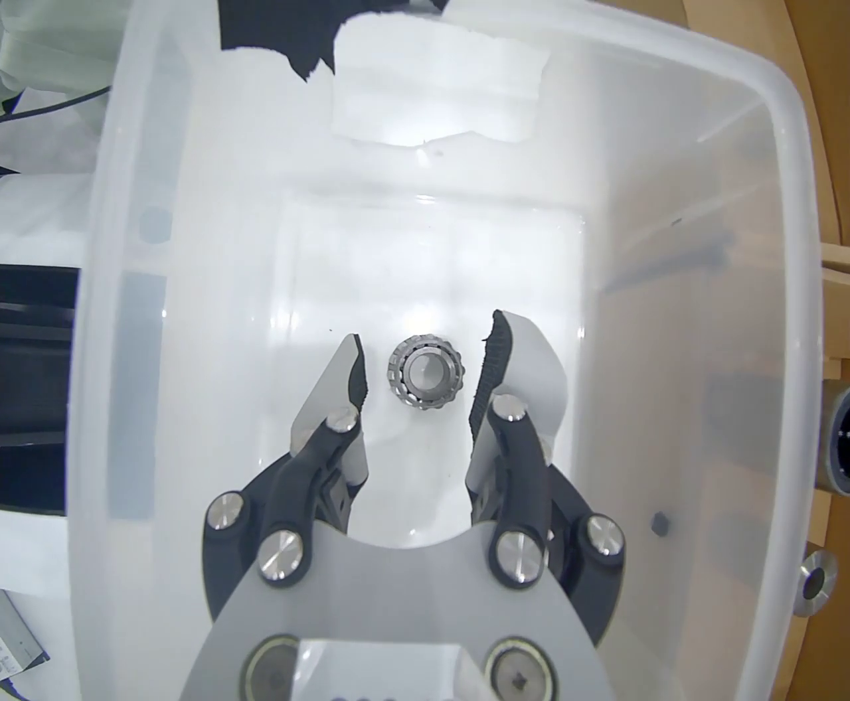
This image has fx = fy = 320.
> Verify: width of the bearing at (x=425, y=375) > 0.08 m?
No.
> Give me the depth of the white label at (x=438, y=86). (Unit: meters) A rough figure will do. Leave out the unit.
0.10
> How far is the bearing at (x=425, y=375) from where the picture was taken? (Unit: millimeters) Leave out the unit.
156
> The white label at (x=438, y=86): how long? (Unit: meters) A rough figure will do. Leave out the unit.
0.07
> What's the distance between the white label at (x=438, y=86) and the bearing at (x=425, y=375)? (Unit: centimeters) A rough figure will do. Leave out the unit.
12
